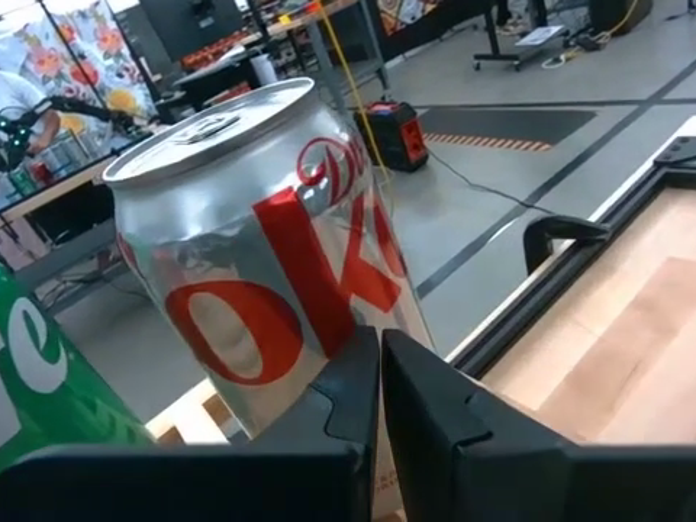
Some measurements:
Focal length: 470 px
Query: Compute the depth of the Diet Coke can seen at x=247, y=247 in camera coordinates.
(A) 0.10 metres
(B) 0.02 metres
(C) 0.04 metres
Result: A
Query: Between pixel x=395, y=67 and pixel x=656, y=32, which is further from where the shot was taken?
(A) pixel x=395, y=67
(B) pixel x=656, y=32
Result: A
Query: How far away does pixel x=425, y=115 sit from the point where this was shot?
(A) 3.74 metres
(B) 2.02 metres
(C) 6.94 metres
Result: A
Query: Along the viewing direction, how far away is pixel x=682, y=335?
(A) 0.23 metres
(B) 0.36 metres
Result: B
